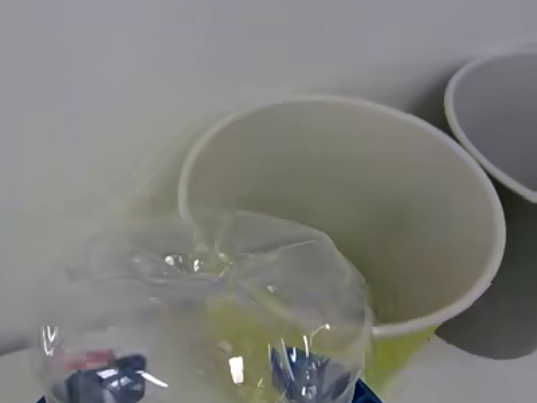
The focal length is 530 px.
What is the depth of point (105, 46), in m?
0.33
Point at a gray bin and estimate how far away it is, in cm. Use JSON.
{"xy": [498, 172], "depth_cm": 35.9}
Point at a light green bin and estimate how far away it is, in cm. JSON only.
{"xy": [343, 211], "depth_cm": 45.9}
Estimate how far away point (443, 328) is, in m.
0.52
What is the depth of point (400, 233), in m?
0.42
